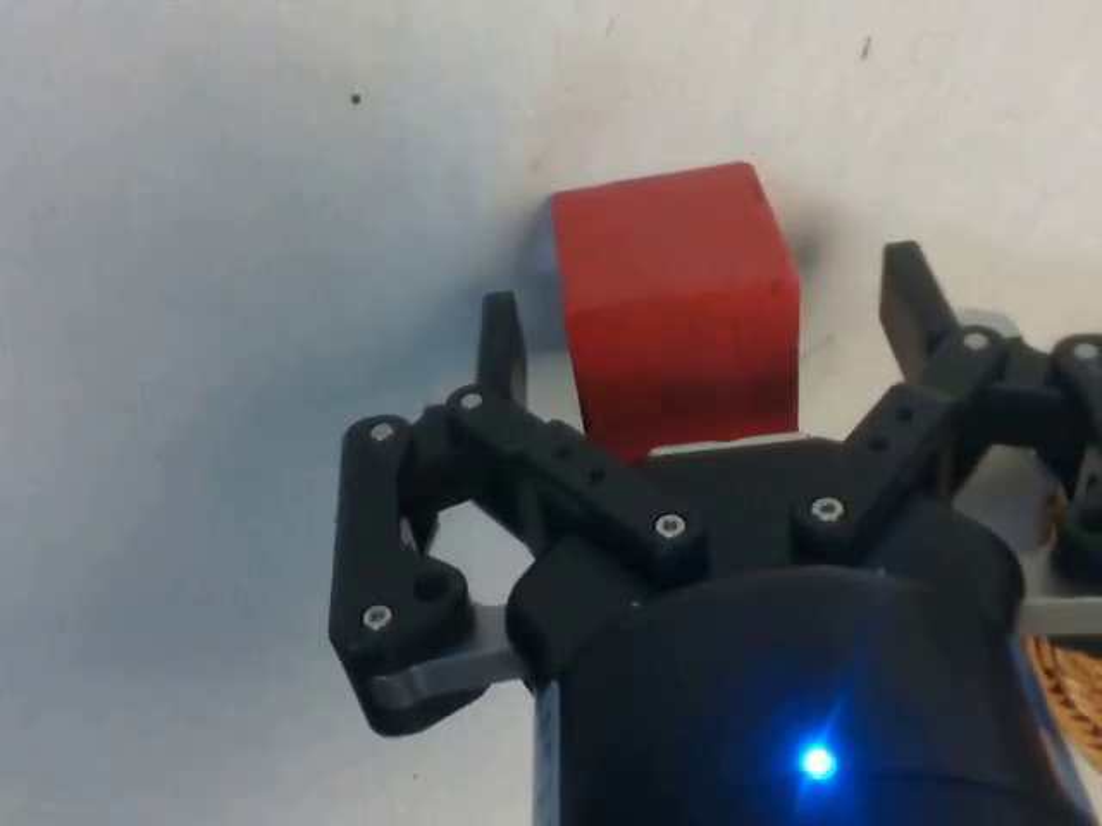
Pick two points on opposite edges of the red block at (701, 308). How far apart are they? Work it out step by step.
Actual size ~ 4.8 cm
Endpoints: (566, 331), (797, 292)
Apparent size = sqrt((797 - 566)**2 + (331 - 292)**2) = 234 px
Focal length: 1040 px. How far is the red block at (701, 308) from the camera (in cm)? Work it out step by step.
Distance = focal length * actual size / apparent size = 1040 * 4.8 / 234 = 21.3 cm
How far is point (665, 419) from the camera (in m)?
0.24
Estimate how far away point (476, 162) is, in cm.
24.9
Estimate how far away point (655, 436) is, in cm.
23.9
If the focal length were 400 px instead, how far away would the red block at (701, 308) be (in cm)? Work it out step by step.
Distance = focal length * actual size / apparent size = 400 * 4.8 / 234 = 8.2 cm
